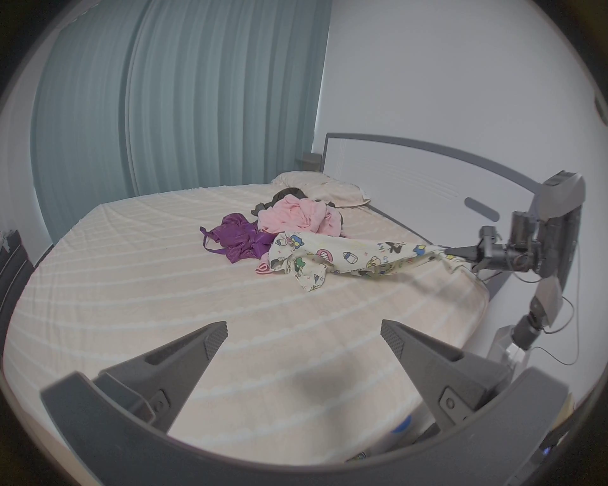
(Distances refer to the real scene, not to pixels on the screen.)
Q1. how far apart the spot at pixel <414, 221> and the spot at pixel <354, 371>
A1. I get 75.1 centimeters.

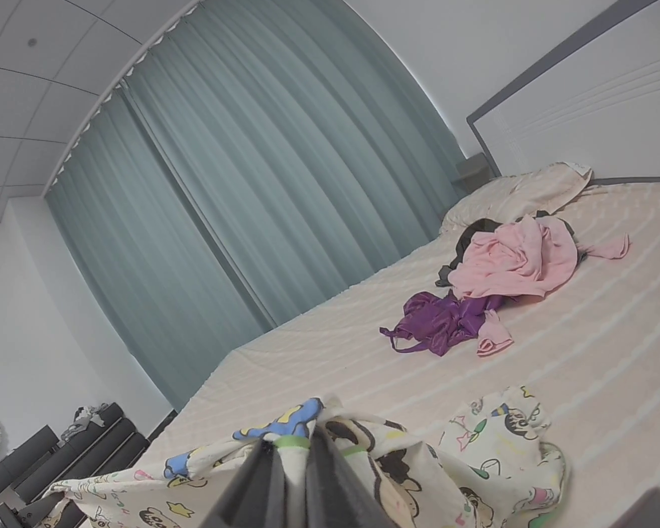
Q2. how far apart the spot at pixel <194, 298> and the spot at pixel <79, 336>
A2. I get 127.8 centimeters.

